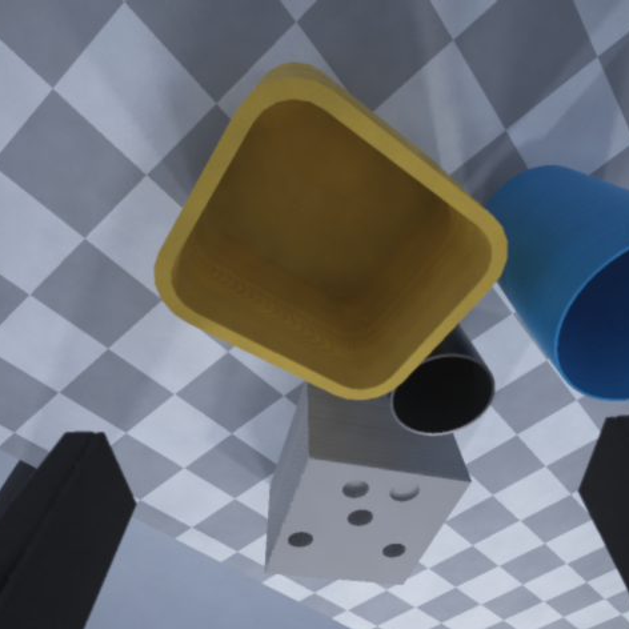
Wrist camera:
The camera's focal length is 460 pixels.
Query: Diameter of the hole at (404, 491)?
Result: 0.8 inches
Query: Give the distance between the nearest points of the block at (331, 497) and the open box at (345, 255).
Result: 2.6 inches
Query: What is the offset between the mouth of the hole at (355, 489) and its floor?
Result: 0.2 inches
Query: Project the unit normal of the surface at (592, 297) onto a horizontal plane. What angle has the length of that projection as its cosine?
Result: 3 degrees
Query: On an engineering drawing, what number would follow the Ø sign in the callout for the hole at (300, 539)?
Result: 0.7 inches
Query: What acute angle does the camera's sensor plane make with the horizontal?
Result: 31 degrees
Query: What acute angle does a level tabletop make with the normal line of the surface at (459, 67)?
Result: 90 degrees
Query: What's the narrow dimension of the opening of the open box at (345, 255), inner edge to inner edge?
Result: 3.7 inches
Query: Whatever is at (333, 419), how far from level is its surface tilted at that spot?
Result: 90 degrees
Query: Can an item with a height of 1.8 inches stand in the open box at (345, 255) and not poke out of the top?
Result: Yes
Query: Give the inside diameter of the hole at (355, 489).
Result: 0.7 inches
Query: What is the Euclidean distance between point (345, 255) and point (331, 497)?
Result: 6.0 inches
